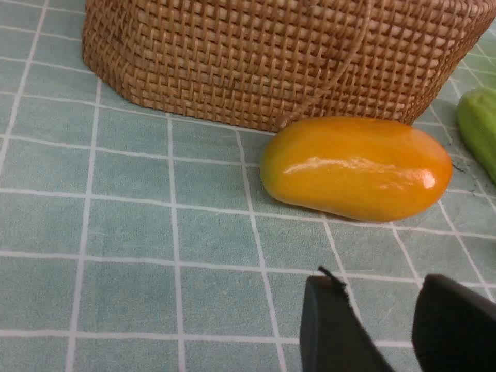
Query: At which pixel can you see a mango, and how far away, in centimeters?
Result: <354, 168>, 26.0cm
